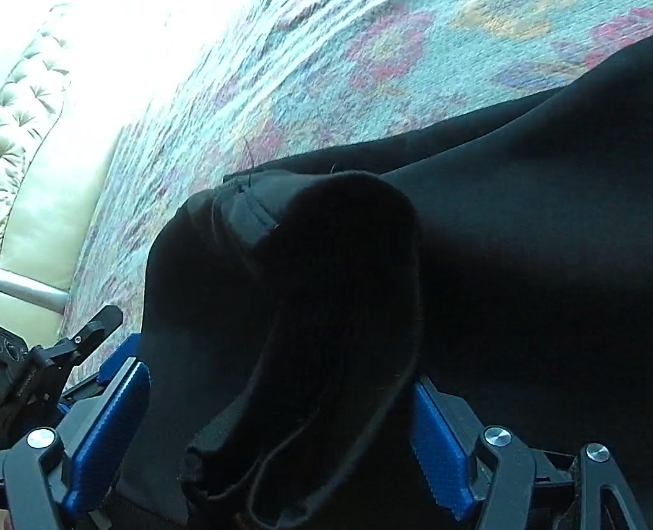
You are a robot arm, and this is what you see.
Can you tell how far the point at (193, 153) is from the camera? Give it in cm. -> That's 45.9 cm.
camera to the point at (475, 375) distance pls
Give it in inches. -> I'd say 4.6 in.
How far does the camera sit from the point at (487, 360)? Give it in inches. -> It's about 4.5 in away.
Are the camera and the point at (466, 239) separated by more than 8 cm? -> Yep
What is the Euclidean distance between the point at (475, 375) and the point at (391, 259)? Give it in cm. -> Around 4.8 cm.
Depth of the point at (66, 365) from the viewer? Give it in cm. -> About 20.4 cm from the camera.
